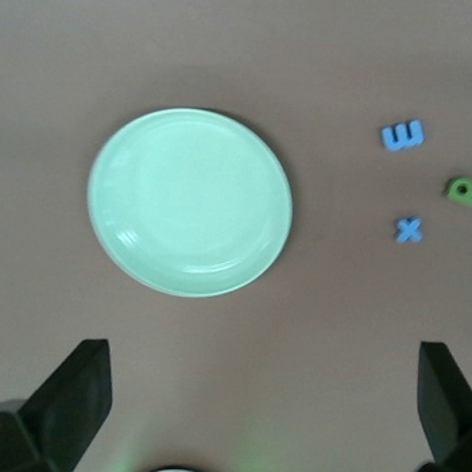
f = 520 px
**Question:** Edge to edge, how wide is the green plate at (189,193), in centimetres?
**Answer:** 20.1 centimetres.

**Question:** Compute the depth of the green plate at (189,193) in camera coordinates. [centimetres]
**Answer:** 53.4 centimetres.

